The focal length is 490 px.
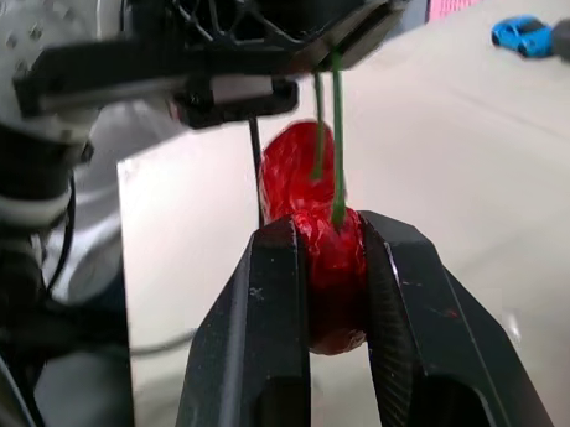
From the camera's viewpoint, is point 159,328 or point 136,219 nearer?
point 159,328

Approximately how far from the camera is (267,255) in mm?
75

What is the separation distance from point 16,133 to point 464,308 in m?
0.231

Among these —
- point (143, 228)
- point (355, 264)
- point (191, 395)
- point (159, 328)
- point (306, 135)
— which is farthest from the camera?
point (143, 228)

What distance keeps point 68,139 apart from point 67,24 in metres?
0.059

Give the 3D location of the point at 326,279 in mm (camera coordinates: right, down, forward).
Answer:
(7, 11, 80)

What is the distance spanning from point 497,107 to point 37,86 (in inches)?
17.64

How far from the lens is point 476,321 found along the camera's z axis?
6.4 centimetres

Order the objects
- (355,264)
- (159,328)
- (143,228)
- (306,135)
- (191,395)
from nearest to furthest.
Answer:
(191,395) → (355,264) → (306,135) → (159,328) → (143,228)

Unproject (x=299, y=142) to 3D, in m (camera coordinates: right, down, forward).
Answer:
(0.003, -0.017, 0.114)

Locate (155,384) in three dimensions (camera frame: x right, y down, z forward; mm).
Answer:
(-87, 115, 330)

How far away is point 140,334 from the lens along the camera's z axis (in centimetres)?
37.3

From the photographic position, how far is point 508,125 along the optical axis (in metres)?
0.445

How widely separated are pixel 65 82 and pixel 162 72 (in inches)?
1.17

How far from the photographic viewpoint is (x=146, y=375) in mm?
337

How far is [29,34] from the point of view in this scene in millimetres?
211

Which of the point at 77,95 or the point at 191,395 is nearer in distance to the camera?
the point at 191,395

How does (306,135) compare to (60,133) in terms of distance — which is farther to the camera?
(60,133)

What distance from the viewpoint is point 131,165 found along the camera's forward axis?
646mm

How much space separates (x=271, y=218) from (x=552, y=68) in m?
0.510

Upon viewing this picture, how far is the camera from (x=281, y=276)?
0.070 meters

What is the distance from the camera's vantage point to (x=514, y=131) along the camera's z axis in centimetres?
43.3

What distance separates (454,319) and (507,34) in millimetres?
581
